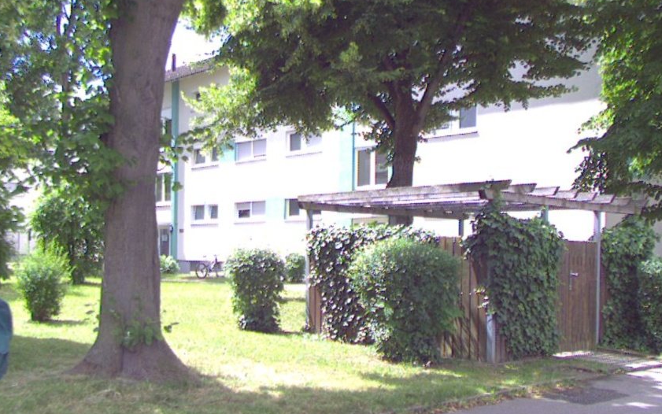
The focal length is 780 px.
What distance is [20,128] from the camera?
23.0 feet

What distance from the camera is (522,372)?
382 inches

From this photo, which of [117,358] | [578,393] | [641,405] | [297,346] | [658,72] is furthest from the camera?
[658,72]

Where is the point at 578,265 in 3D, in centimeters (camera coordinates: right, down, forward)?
(369, 87, 1221)

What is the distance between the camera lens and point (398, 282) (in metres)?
9.95

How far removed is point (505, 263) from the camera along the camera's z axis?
10.4 meters

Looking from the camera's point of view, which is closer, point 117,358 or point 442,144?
point 117,358

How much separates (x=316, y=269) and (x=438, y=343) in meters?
3.04

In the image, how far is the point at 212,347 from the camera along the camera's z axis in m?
10.2

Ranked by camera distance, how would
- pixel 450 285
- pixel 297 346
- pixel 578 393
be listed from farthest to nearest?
pixel 297 346, pixel 450 285, pixel 578 393

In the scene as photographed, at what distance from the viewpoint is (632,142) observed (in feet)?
59.8

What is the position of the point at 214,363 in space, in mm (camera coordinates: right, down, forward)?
(-1340, 1719, 8776)

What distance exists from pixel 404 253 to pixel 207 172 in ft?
90.8

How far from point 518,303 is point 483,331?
1.88 ft

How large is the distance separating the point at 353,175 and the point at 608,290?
58.4 ft

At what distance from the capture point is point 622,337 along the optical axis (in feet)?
43.7

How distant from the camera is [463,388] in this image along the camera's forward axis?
26.1 ft

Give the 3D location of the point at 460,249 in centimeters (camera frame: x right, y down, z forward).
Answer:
(173, 57, 1092)

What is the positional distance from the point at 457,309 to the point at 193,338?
12.4ft

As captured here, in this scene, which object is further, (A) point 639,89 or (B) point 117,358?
(A) point 639,89

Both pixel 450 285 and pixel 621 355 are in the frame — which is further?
pixel 621 355

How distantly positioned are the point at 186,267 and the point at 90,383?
3153cm

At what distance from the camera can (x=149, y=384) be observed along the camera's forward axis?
6802 millimetres
